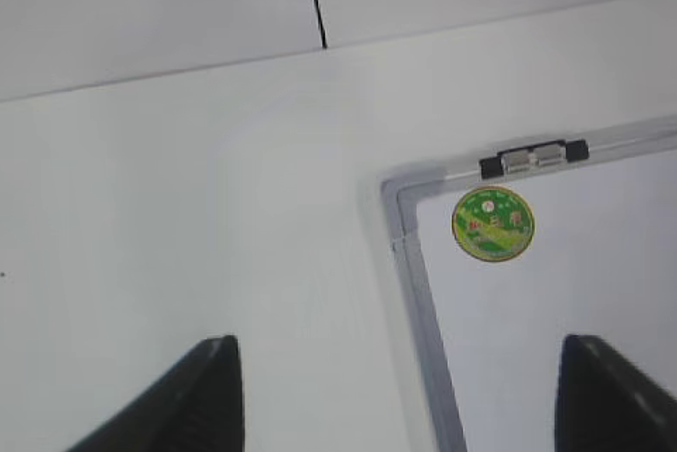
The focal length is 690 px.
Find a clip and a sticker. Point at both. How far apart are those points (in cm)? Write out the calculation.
Clip: pixel (535, 157), depth ≈ 46.8 cm
Sticker: pixel (493, 221), depth ≈ 45.4 cm
Gap across the image ≈ 5.3 cm
Depth gap = 46.8 - 45.4 = 1.4 cm
Distance = √(gap across the image² + depth gap²) = √(5.3² + 1.4²) = 5.5 cm
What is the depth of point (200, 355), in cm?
10.7
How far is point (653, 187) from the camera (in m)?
0.459
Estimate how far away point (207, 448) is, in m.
0.100
